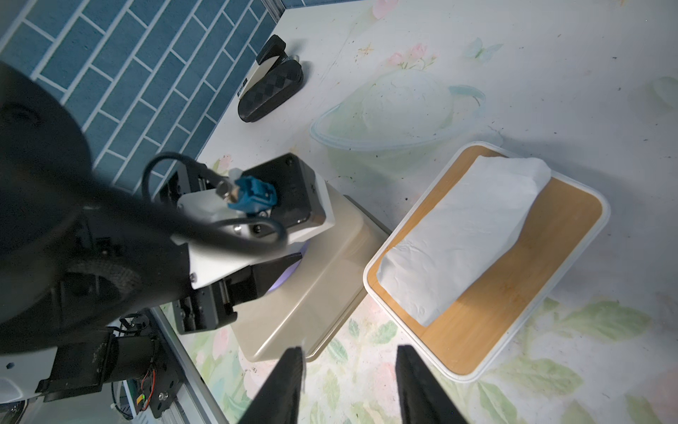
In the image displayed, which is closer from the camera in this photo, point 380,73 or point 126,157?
point 380,73

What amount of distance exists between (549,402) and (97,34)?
2.716ft

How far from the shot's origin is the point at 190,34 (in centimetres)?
54.8

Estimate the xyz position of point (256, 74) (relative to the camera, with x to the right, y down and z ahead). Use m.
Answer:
(-0.182, -0.289, 0.510)

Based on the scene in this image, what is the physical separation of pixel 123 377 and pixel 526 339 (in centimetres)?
55.8

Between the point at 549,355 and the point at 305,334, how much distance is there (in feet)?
0.740

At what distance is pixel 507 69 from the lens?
0.315 metres

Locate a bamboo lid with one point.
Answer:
(513, 293)

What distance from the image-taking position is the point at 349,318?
0.297m

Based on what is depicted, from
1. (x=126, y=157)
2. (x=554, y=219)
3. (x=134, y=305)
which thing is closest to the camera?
(x=134, y=305)

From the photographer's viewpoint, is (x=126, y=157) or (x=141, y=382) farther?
(x=126, y=157)

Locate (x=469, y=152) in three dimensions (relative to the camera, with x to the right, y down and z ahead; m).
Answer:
(0.127, -0.062, 0.238)

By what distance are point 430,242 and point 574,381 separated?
0.568ft

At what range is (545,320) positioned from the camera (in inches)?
8.65

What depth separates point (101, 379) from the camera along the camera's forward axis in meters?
0.346

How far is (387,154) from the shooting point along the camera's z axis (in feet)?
1.155

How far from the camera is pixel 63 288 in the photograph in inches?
4.06

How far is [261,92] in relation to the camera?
0.491 meters
